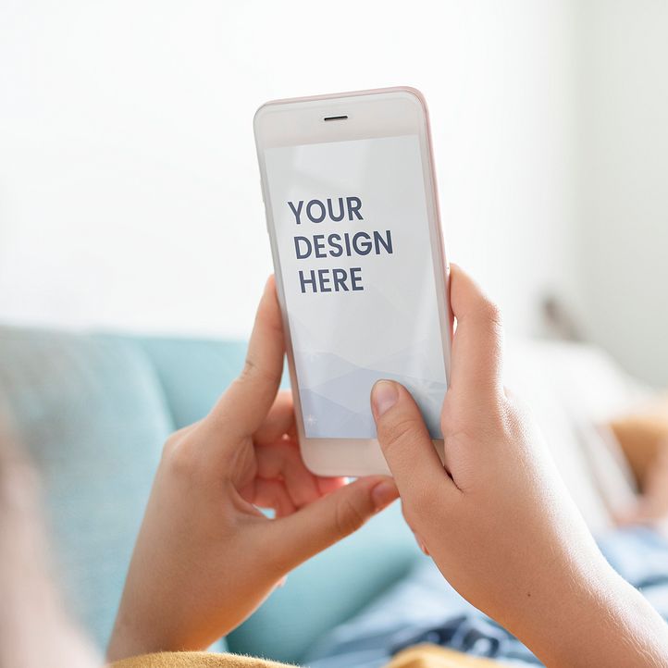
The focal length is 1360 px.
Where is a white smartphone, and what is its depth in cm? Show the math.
Position in the image: (356, 265)
Opposite edges: (345, 93), (367, 474)
Size in pixels = sqrt((367 - 345)^2 + (474 - 93)^2) = 382 px
Real size ≈ 13.4 cm
Distance from the camera = focal length * real size / size in pixels = 1360 * 13.4 / 382 = 47.7 cm
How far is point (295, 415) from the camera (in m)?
0.508
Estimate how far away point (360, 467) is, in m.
0.502
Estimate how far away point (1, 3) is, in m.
0.612
